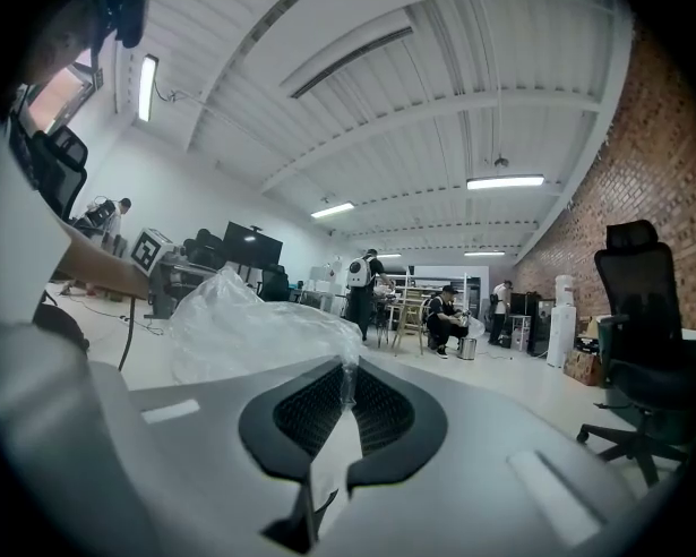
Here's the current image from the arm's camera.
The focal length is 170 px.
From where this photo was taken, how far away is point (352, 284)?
about 2.43 meters

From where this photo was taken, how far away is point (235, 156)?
about 2.57 meters

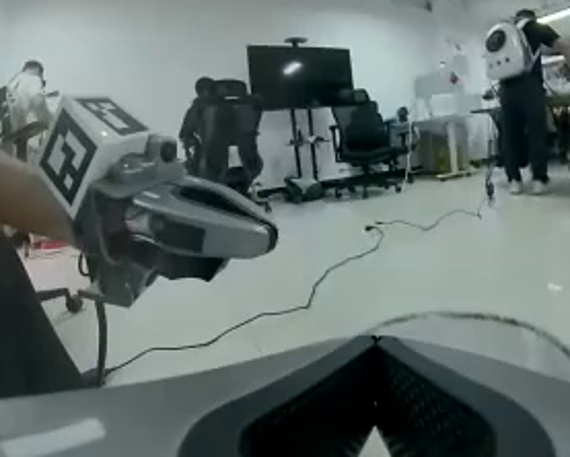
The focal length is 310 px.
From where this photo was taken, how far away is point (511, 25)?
about 1.54 meters

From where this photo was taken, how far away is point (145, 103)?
about 3.24 meters

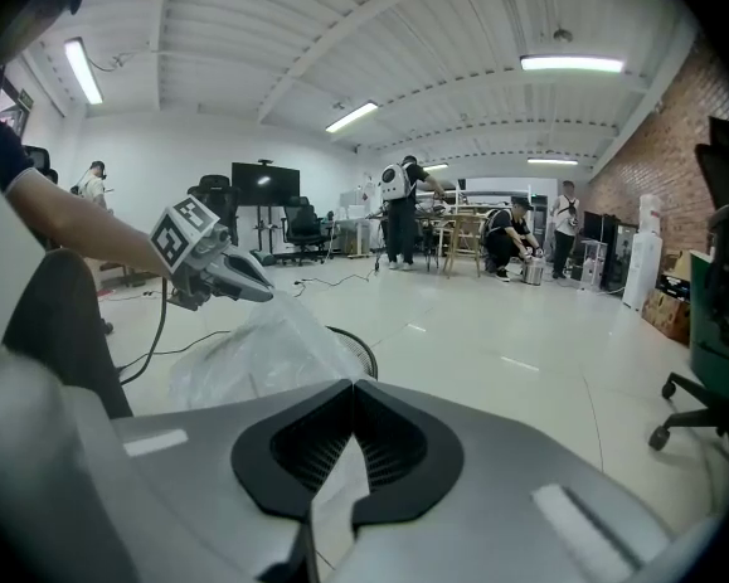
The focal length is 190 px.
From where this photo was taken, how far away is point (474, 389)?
about 0.50 meters

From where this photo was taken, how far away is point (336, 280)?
about 1.87 meters

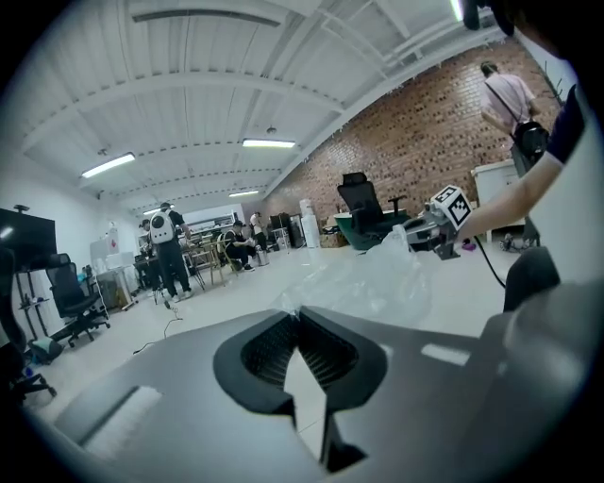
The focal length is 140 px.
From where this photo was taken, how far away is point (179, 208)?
about 4.52 meters

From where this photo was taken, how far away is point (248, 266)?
about 2.76 meters

